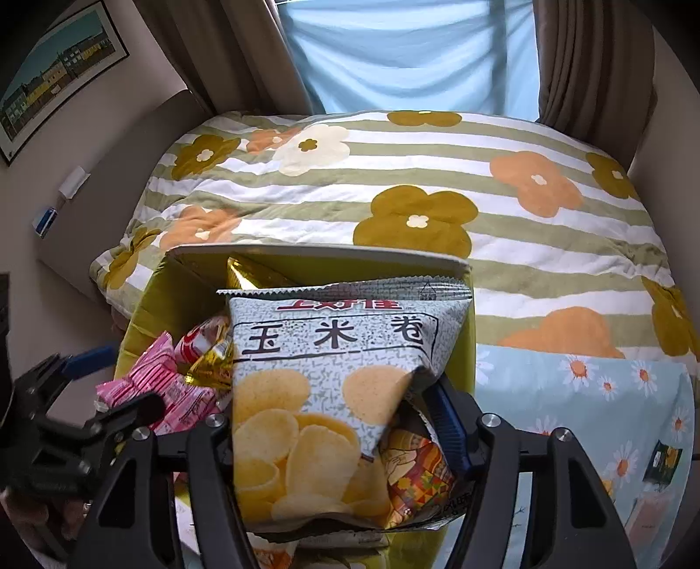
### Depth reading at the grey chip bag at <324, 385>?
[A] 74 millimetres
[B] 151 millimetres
A

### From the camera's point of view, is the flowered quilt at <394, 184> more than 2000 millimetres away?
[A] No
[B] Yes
A

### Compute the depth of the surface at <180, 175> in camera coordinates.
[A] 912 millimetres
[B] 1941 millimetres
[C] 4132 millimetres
A

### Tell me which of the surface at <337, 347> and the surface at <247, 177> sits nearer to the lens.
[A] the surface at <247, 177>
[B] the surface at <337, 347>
B

